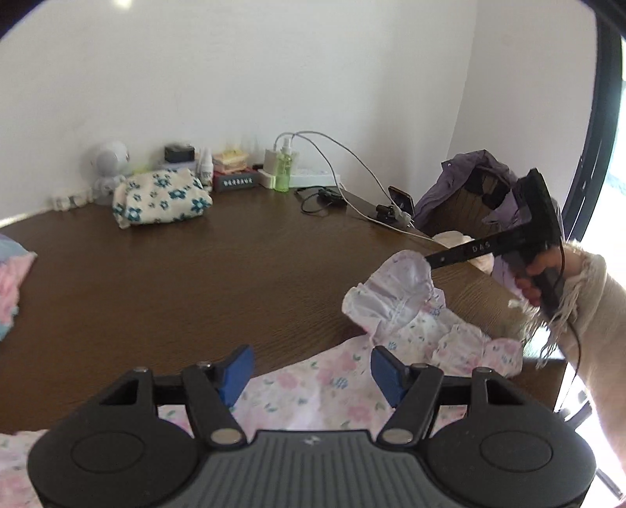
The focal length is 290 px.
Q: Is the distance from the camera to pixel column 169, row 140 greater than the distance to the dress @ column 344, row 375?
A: yes
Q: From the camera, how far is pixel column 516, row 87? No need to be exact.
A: 772 millimetres
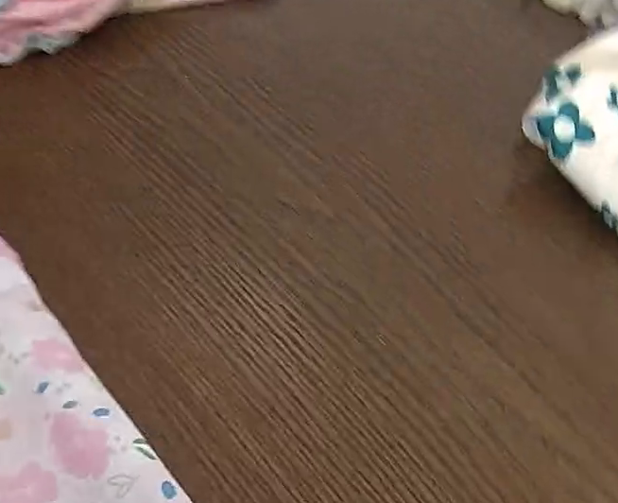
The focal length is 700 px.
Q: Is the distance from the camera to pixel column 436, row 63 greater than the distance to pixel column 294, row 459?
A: yes
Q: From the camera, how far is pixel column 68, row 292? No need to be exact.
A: 227 millimetres
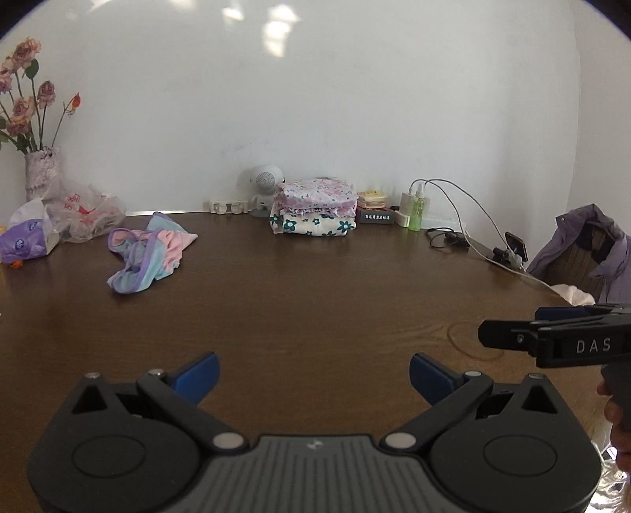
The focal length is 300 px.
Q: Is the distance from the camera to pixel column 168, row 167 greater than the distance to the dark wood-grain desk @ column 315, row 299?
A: yes
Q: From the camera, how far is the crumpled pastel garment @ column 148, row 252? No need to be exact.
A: 361 millimetres
